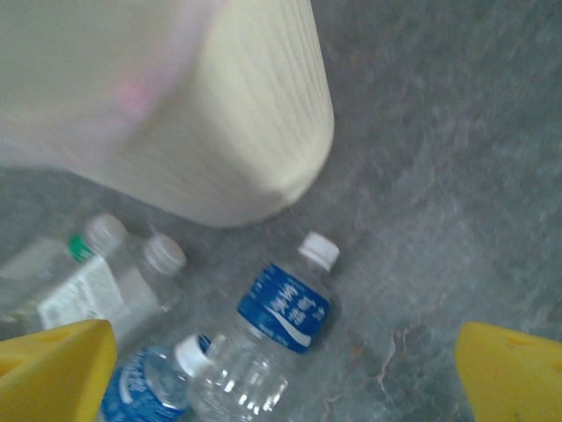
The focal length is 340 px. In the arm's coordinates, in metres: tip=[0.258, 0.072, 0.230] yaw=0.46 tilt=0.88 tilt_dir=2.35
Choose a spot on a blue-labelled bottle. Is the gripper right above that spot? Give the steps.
Blue-labelled bottle: at (284, 309)
Spot straight below the gripper: (378, 339)
Gap right in the image ≈ -0.060 m
Gap up in the image ≈ 0.021 m
Image right, in the arm's axes = (cos(yaw), sin(yaw)) = (cos(0.46), sin(0.46)) = (0.896, 0.444)
Image up, in the arm's axes = (-sin(yaw), cos(yaw)) = (-0.444, 0.896)
Move = gap right × image right + gap up × image up = -0.060 × (0.896, 0.444) + 0.021 × (-0.444, 0.896) = (-0.063, -0.008) m
Target = tip + move = (0.258, 0.072) + (-0.063, -0.008) = (0.195, 0.064) m
Length of the move = √((-0.063)² + (-0.008)²) = 0.064 m
Lined up (within 0.02 m)? 0.064 ≥ 0.02, so no
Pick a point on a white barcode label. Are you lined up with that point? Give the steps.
White barcode label: at (90, 294)
Spot straight below the gripper: (378, 339)
Gap right in the image ≈ -0.259 m
Gap up in the image ≈ 0.039 m
Image right, in the arm's axes = (cos(yaw), sin(yaw)) = (cos(0.46), sin(0.46)) = (0.896, 0.444)
Image up, in the arm's axes = (-sin(yaw), cos(yaw)) = (-0.444, 0.896)
Move = gap right × image right + gap up × image up = -0.259 × (0.896, 0.444) + 0.039 × (-0.444, 0.896) = (-0.249, -0.080) m
Target = tip + move = (0.258, 0.072) + (-0.249, -0.080) = (0.009, -0.008) m
Length of the move = √((-0.249)² + (-0.080)²) = 0.262 m
Lined up (within 0.02 m)? 0.262 ≥ 0.02, so no
